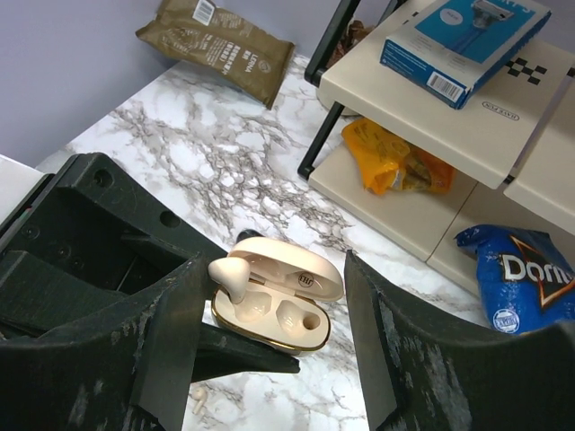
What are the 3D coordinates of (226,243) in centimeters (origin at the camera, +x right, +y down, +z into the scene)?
(-10.0, 4.2, 56.1)

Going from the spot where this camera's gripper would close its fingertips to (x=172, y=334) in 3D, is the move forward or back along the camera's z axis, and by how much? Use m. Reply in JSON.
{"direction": "back", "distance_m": 0.047}

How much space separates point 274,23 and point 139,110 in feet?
1.145

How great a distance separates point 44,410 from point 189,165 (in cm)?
60.6

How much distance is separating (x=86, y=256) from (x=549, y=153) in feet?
1.405

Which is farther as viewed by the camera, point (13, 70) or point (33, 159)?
point (33, 159)

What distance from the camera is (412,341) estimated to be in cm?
6.7

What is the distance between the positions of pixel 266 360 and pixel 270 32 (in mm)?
804

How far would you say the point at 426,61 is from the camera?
38.6 cm

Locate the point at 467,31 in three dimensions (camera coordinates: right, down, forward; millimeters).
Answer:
(211, -221, 415)

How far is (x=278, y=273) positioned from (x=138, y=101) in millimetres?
675

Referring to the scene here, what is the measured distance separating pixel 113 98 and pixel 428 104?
2.035 feet

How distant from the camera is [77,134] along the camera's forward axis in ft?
2.280

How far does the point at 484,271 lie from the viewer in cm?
45.6

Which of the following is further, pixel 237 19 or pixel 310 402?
pixel 237 19

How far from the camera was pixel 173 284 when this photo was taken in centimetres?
11.0

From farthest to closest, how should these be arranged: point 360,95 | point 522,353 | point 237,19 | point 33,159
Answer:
point 237,19
point 33,159
point 360,95
point 522,353

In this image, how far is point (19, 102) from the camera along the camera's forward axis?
578 millimetres

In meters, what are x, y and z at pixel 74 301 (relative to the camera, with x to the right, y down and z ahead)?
(-0.080, 0.031, 0.130)

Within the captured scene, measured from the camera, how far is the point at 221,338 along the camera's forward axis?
14.9cm

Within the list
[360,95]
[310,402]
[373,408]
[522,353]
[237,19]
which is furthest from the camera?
[237,19]

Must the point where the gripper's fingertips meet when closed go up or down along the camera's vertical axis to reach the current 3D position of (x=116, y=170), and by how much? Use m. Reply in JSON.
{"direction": "up", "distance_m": 0.040}

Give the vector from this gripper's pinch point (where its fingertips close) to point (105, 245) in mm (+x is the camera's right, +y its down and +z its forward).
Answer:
(-78, -7, 11)

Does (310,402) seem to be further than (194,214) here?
No

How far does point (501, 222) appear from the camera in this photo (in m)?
0.560

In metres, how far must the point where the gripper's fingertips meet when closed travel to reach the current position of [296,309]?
0.024

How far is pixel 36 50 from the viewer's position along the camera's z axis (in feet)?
1.831
